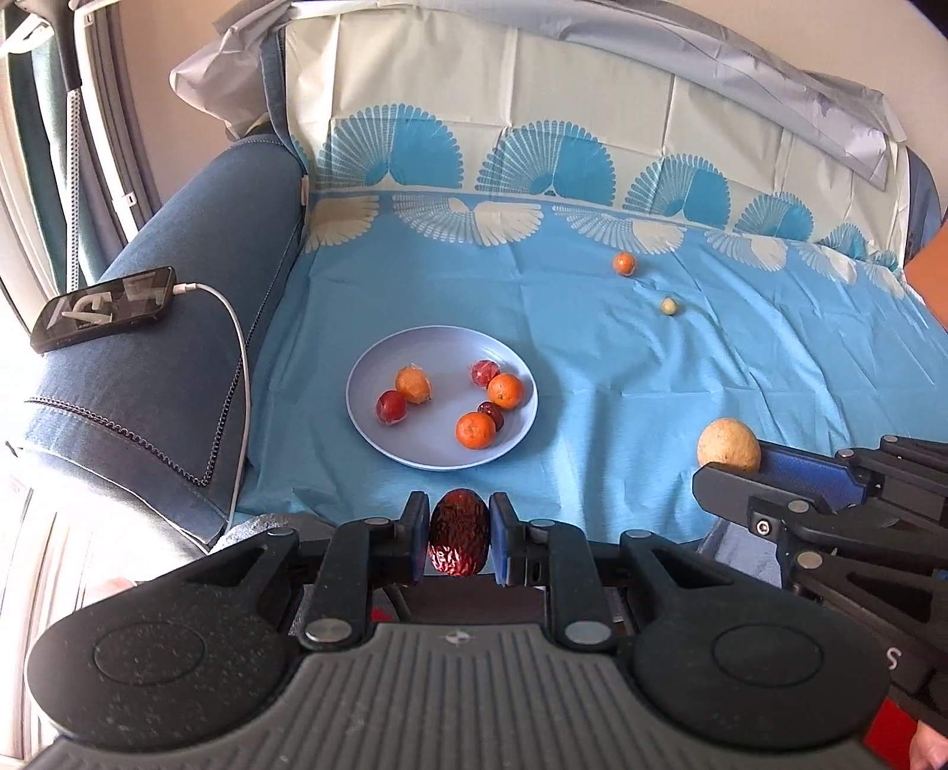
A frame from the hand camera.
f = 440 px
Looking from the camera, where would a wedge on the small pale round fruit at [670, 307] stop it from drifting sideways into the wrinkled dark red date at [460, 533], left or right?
left
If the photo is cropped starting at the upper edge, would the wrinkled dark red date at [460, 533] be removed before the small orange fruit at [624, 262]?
no
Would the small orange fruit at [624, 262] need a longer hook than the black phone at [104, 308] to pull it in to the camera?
yes
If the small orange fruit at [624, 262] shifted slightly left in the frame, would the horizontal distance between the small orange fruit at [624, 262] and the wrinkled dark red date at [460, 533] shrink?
yes
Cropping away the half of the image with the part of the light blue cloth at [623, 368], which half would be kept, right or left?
left
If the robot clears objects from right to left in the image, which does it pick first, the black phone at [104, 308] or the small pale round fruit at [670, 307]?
the small pale round fruit
